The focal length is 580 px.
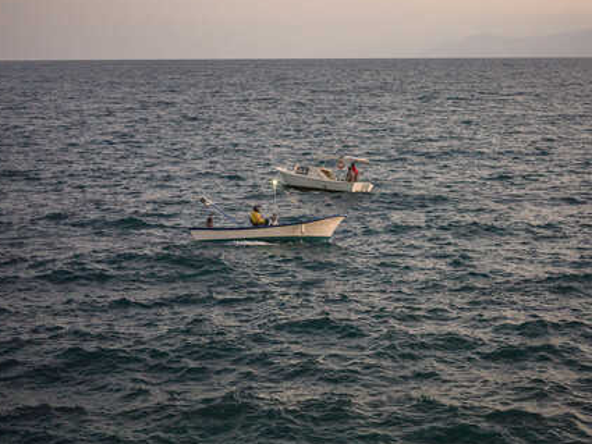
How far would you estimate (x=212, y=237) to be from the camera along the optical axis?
33268 millimetres

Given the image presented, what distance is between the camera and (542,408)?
678 inches

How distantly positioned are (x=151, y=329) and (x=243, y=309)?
3937 mm

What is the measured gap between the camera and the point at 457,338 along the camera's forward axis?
21702 millimetres

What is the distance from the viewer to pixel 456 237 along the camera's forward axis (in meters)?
33.9

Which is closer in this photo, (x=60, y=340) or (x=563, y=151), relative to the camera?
(x=60, y=340)

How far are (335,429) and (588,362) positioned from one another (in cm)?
971

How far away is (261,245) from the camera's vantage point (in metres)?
33.3

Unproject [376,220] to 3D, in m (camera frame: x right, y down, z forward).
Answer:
(5.38, -0.09, 38.30)

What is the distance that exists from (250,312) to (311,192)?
23.6 m

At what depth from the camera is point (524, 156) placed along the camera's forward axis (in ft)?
189

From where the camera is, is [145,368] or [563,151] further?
[563,151]

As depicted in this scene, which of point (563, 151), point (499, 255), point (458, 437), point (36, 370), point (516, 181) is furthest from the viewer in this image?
point (563, 151)

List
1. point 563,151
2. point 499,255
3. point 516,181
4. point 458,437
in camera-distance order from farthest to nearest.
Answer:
point 563,151 → point 516,181 → point 499,255 → point 458,437

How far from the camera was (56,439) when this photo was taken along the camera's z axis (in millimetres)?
16432

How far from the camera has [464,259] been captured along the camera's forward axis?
30.2 meters

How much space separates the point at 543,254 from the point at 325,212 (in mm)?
15569

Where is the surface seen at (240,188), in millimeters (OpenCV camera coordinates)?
(-4451, -2672, 46777)

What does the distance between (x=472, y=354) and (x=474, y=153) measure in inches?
1713

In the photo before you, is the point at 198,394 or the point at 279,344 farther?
the point at 279,344

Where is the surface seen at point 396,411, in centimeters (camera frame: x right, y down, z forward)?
(305, 575, 1732)

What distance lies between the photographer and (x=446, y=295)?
2581cm

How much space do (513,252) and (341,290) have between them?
34.1ft
